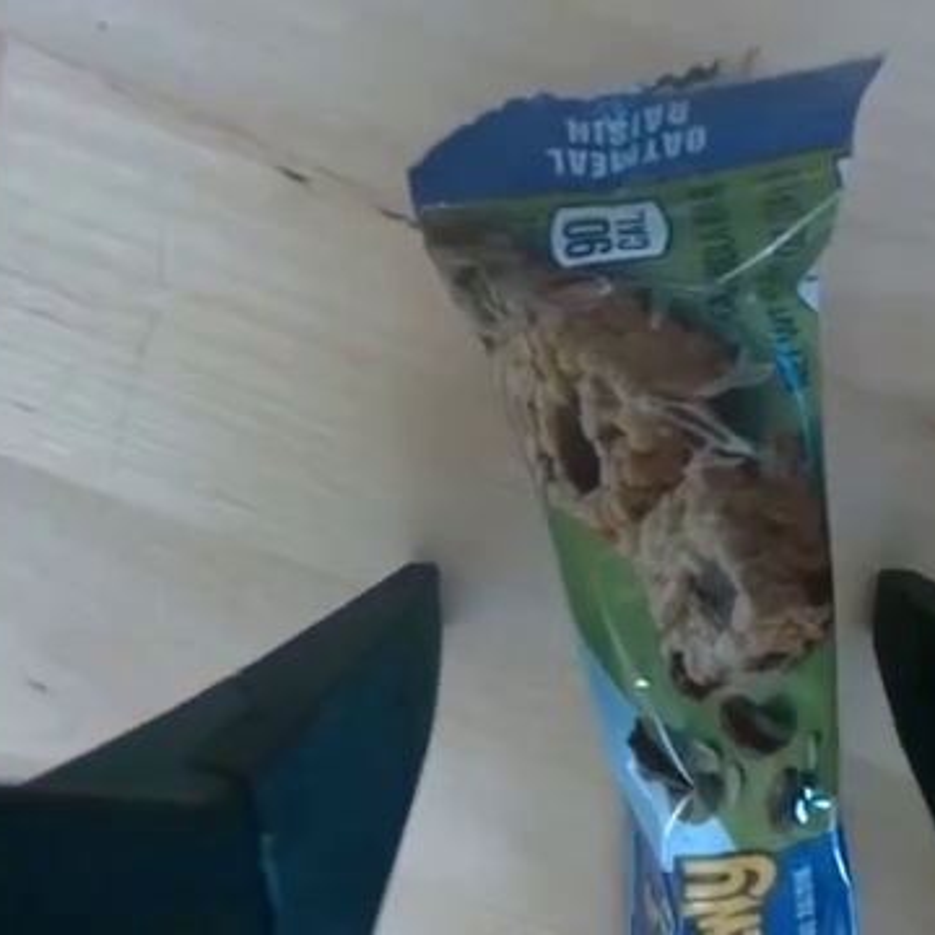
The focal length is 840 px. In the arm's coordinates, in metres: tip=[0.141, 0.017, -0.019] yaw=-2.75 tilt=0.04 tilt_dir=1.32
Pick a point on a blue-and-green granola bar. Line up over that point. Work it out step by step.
Blue-and-green granola bar: at (684, 562)
Spot straight below the gripper: (670, 608)
Error right in the image ≈ 0.000 m
Error up in the image ≈ 0.018 m
Image right, in the arm's axes = (cos(yaw), sin(yaw)) = (cos(-2.75), sin(-2.75)) = (-0.924, -0.382)
Image up, in the arm's axes = (-sin(yaw), cos(yaw)) = (0.382, -0.924)
Move = error right × image right + error up × image up = 0.000 × (-0.924, -0.382) + 0.018 × (0.382, -0.924) = (0.007, -0.017) m
Goal = tip + move = (0.141, 0.017) + (0.007, -0.017) = (0.148, 0.000) m
Length of the move = √(0.007² + (-0.017)²) = 0.018 m
Already lined up (within 0.02 m)? 0.018 < 0.02, so yes
